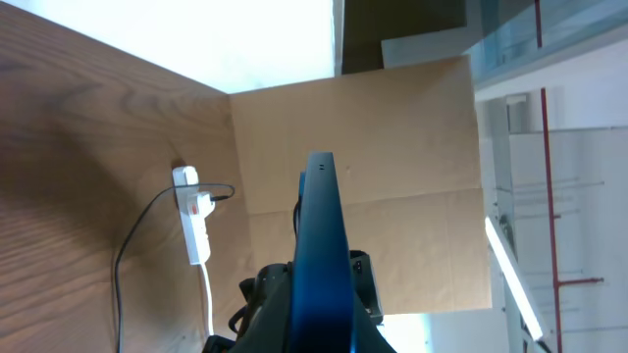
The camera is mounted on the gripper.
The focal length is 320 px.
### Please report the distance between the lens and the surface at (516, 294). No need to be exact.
Roughly 284 cm

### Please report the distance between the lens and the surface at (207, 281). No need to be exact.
Roughly 70 cm

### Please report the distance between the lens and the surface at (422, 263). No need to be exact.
Roughly 106 cm

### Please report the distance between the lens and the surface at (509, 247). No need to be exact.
Roughly 312 cm

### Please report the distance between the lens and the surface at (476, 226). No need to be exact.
Roughly 102 cm

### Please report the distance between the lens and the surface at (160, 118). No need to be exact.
Roughly 63 cm

